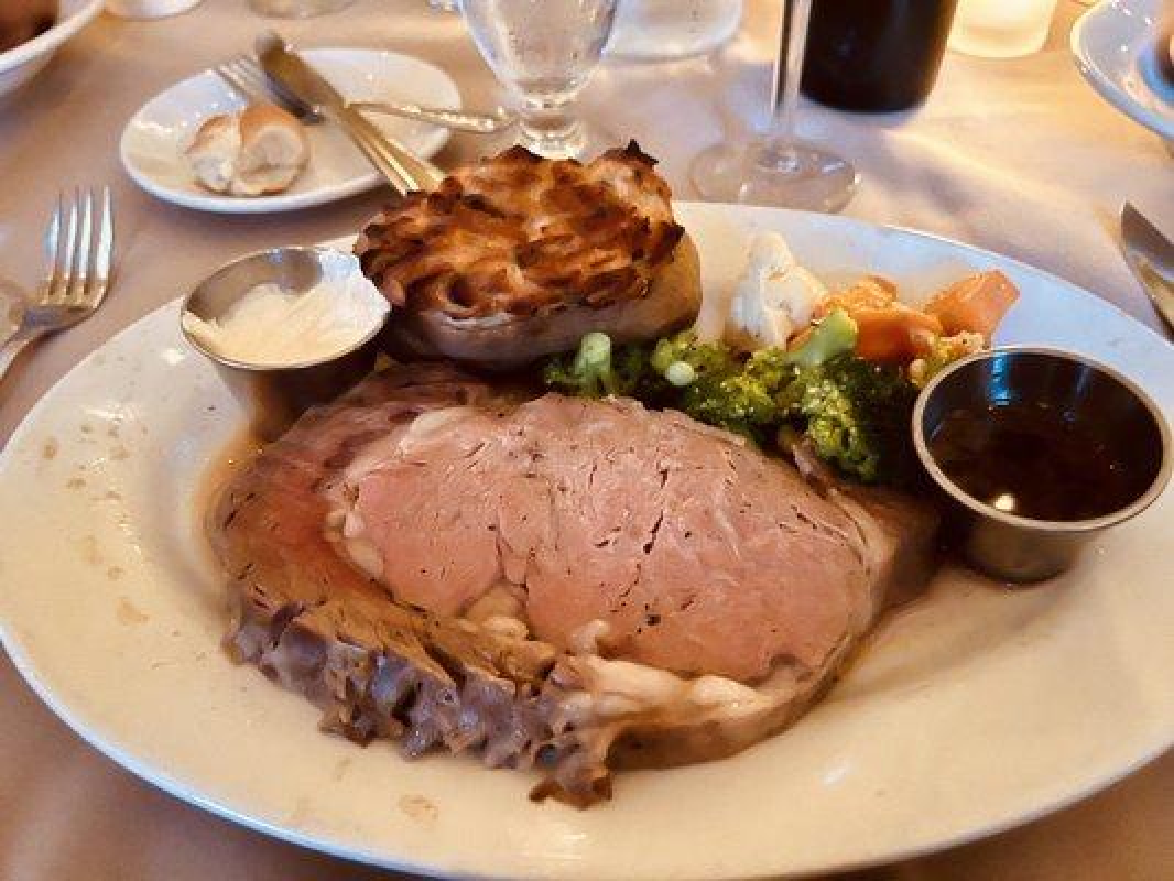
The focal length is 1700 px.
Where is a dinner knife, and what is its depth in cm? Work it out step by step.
Pixel: (344, 115)
Endpoints: (256, 40), (435, 188)
Span in the image = √((435 − 256)² + (188 − 40)²) = 232 px
True span ≈ 8.8 cm
Distance = focal length × true span / span in the image = 1700 × 8.8 / 232 = 64.5 cm
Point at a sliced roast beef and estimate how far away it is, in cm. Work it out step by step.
Pixel: (547, 578)
Endpoints: (216, 545), (917, 578)
Span in the image = √((917 − 216)² + (578 − 545)²) = 702 px
True span ≈ 19.4 cm
Distance = focal length × true span / span in the image = 1700 × 19.4 / 702 = 47.0 cm
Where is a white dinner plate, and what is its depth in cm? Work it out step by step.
Pixel: (327, 142)
Endpoints: (124, 164), (459, 98)
Span in the image = √((459 − 124)² + (164 − 98)²) = 341 px
True span ≈ 13.3 cm
Distance = focal length × true span / span in the image = 1700 × 13.3 / 341 = 66.3 cm
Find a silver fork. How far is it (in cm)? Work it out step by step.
Pixel: (272, 91)
Endpoints: (216, 71), (512, 124)
Span in the image = √((512 − 216)² + (124 − 71)²) = 301 px
True span ≈ 12.2 cm
Distance = focal length × true span / span in the image = 1700 × 12.2 / 301 = 68.9 cm
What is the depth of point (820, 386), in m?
0.50
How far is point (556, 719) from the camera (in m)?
0.43
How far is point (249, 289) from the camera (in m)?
0.55
